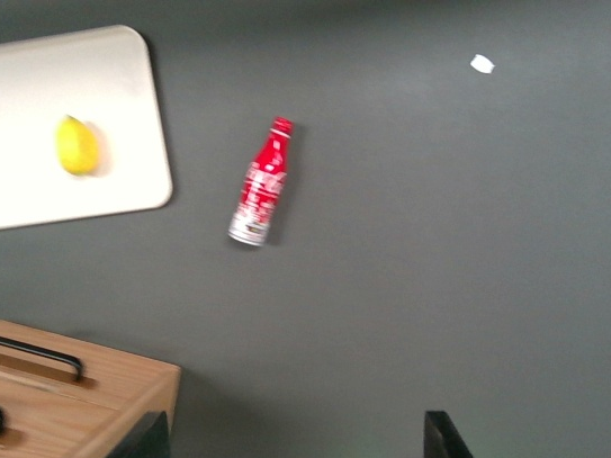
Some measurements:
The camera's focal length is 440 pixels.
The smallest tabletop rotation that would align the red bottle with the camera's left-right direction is 70°.
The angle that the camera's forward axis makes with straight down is 6°.
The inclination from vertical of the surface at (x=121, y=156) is 89°.
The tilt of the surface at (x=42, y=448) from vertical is 3°.
